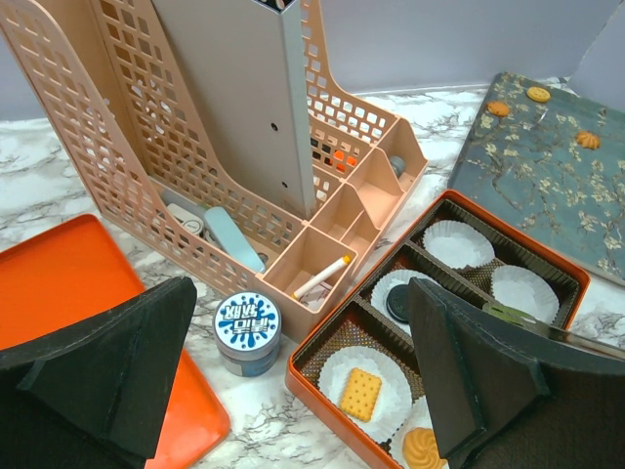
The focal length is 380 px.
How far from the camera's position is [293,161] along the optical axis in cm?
35.2

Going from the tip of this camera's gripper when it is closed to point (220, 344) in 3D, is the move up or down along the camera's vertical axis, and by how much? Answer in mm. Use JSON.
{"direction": "down", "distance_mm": 77}

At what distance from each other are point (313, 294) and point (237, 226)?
0.444 feet

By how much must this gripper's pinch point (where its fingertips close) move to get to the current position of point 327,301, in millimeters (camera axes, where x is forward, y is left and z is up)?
(211, -18, -39)

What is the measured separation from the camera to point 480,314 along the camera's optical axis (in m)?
0.103

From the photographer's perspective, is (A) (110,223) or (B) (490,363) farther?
(A) (110,223)

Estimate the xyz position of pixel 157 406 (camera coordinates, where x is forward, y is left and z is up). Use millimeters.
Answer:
(118, 49, -52)

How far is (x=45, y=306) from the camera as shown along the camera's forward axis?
40.9 cm

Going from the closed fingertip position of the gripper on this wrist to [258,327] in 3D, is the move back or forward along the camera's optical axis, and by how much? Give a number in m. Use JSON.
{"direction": "forward", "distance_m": 0.205}

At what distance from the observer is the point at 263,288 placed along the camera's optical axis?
374mm

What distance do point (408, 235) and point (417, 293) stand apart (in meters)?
0.335

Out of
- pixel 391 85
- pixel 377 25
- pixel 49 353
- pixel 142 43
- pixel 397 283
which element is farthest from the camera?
pixel 391 85

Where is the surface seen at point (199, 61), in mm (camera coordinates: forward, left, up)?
(326, 99, 153)

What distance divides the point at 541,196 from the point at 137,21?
0.586m

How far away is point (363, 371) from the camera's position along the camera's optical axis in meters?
0.396

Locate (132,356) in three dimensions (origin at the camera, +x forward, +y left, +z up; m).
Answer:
(0.101, 0.049, -0.031)

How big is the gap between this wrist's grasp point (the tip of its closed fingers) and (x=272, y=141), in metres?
0.226

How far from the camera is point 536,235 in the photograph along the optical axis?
0.545 metres

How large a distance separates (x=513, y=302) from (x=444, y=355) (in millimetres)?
421

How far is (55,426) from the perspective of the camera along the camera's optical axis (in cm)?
7.2

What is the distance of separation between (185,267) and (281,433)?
0.699 feet

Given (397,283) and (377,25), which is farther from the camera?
(377,25)

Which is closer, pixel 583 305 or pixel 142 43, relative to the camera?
pixel 142 43

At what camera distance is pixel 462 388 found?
0.096m

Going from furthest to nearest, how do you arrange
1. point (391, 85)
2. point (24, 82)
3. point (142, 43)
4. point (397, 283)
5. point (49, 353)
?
point (391, 85)
point (24, 82)
point (397, 283)
point (142, 43)
point (49, 353)

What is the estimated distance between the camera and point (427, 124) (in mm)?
682

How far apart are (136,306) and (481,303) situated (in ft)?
1.324
